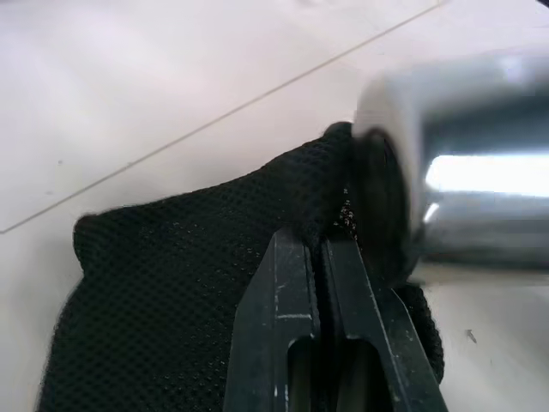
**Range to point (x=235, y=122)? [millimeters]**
234

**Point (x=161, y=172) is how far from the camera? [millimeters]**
198

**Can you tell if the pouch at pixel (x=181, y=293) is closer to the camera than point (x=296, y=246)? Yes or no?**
no

